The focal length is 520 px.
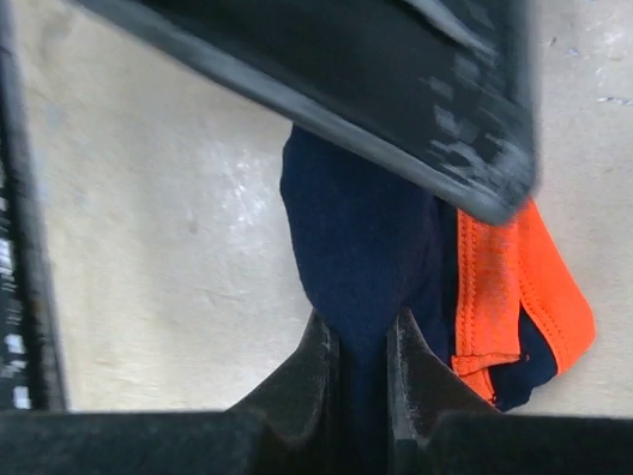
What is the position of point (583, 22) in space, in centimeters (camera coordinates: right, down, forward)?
(9.6, -7.7, 18.0)

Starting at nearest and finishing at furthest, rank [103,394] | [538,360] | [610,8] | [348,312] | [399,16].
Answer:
[399,16], [348,312], [538,360], [610,8], [103,394]

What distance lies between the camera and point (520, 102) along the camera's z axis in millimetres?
87

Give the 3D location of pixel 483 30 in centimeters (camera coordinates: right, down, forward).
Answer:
(2.6, -3.2, 8.0)

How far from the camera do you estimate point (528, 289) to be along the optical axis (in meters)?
0.158

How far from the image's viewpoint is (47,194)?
0.222m

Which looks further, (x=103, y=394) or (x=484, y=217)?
(x=103, y=394)

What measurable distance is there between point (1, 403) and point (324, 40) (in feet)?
0.668

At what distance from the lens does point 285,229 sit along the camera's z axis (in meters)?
0.196

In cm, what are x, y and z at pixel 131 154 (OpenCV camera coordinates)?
(-7.2, -3.3, 21.6)

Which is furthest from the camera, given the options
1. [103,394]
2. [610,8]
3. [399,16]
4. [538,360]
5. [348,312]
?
[103,394]

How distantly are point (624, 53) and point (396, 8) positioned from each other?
0.466 ft

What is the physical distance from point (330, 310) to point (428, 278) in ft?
0.124

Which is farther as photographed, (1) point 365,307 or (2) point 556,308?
(2) point 556,308

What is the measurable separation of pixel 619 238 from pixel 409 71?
0.127 metres

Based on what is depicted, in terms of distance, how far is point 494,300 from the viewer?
151mm

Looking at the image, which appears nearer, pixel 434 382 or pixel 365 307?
pixel 434 382

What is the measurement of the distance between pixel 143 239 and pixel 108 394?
0.060 metres

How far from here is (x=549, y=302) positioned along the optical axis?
0.520 feet

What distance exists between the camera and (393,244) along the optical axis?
127 millimetres

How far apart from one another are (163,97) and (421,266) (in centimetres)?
13.3

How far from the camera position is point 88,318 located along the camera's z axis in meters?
0.211

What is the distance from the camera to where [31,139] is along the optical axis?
22.7 centimetres
